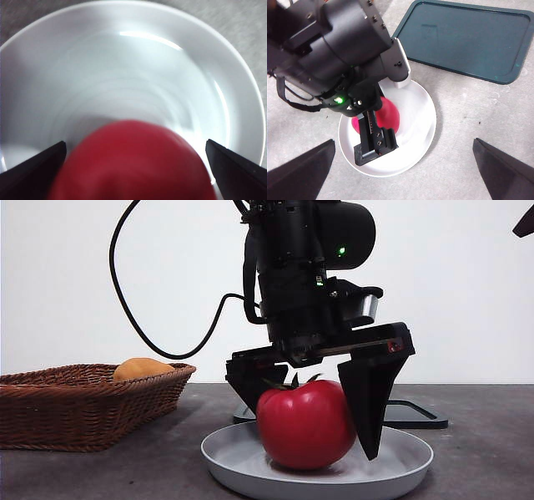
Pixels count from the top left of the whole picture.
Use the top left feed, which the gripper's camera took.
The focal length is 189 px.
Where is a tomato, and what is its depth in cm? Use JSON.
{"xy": [133, 167], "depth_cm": 9.2}
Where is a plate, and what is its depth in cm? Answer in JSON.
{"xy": [125, 62], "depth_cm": 11.9}
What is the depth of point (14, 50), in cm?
10.1
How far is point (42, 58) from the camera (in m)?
0.11
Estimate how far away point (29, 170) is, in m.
0.09
